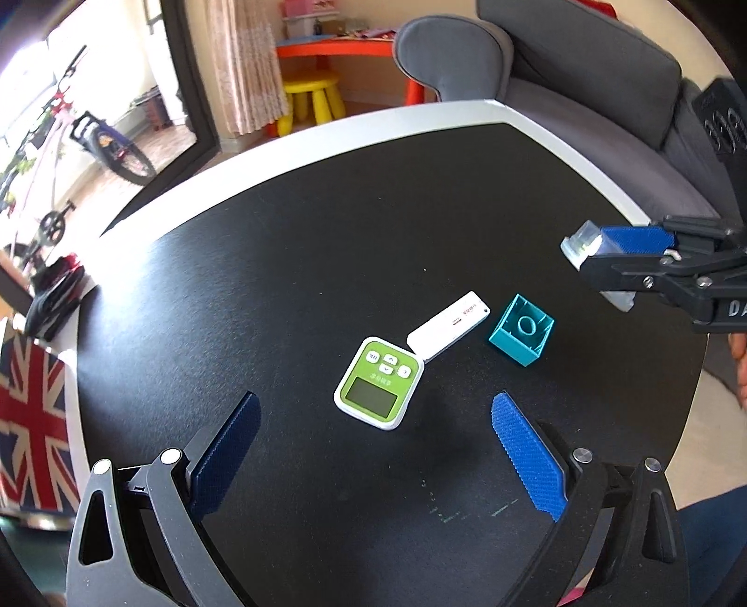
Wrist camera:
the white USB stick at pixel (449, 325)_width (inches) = 0.8
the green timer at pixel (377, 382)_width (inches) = 1.5
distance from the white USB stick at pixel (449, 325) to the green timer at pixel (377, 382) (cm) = 5.6
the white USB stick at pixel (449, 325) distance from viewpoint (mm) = 172
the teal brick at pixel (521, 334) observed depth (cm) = 15.9
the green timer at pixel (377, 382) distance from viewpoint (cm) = 15.8
